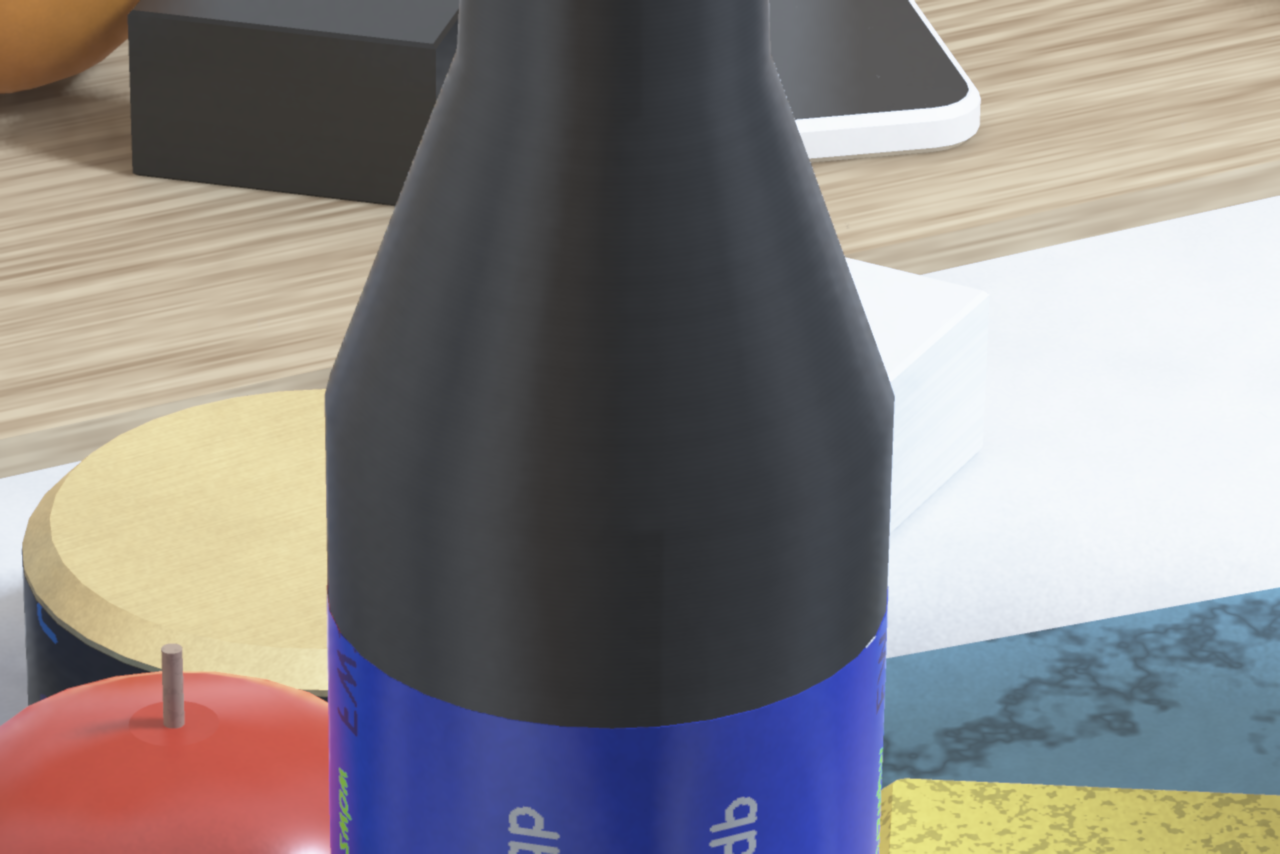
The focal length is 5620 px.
Estimate the camera's range to the block at (287, 92). Somewhere near 939 millimetres.
How much distance separates the camera from the point at (152, 321)? Roughly 904 millimetres.
what depth is the point at (349, 437) at Approximately 580 millimetres.
Which is closer to the camera if you compare the point at (793, 93) and the point at (582, 626)? That would be the point at (582, 626).
Tell me which of the point at (887, 347) and the point at (278, 767) is more distant from the lens. The point at (887, 347) is further.
Estimate depth: the point at (170, 661). Around 661 millimetres.
The point at (582, 626) and the block at (287, 92): distance? roughly 380 millimetres
If I drew a straight line from the point at (278, 767) to the point at (349, 437), how long would it be? They're about 91 millimetres apart.
